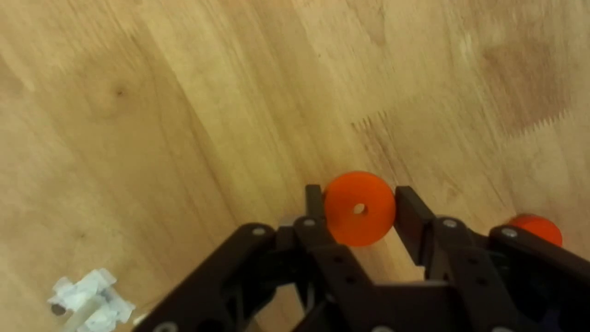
camera to the surface at (406, 233) distance pls
Use centimeters. Digits only. Answer: 15.2
Could you tell me how far apart the surface at (471, 21) and the surface at (303, 176) really are? Use centimeters. Digits only. Answer: 12.9
the depth at the surface at (339, 41)? Use centimeters. Digits only. Answer: 18.9
How far is the surface at (534, 196) to the surface at (127, 299)? Use centimeters. Digits only. Answer: 27.2
Calculate the distance from the surface at (406, 233) to the surface at (219, 232). Use centimeters. Digits only. Answer: 11.6
distance from camera to the surface at (471, 21)? Use centimeters. Digits only. Answer: 19.0
What's the camera's distance to the surface at (534, 196)? Use centimeters. Digits only. Answer: 21.8
